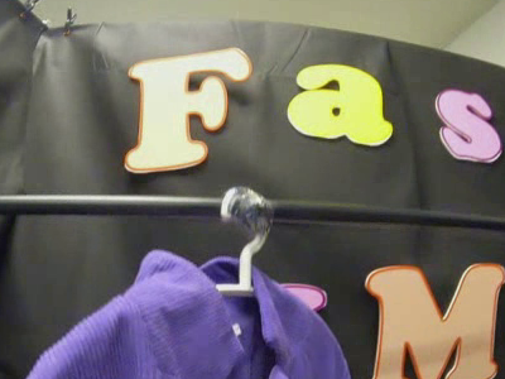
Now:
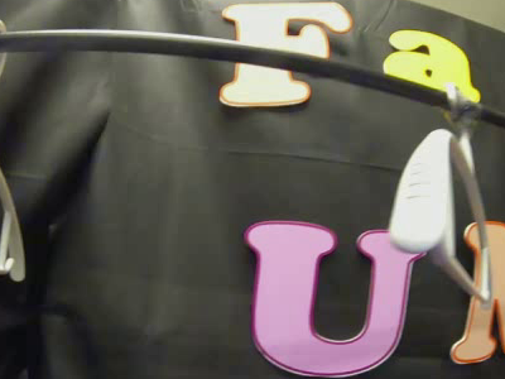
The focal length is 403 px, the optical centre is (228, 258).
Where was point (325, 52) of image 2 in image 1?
[223, 106]
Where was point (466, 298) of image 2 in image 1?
[373, 344]
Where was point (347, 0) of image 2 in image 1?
[256, 39]
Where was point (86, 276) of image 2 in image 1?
[15, 339]
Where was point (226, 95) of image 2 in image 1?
[130, 162]
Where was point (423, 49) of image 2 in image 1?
[333, 85]
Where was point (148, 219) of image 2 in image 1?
[63, 286]
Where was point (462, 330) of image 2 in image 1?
[371, 374]
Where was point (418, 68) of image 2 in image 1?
[325, 108]
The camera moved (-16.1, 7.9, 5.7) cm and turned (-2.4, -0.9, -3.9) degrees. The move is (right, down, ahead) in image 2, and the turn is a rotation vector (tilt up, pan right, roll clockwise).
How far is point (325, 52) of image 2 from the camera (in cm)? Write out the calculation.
Same point in image 1: (223, 106)
Lens distortion: too large to triangulate
Depth ≈ 69.0 cm
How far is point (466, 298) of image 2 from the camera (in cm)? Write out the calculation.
Same point in image 1: (373, 344)
Lens distortion: too large to triangulate
Depth ≈ 62.9 cm
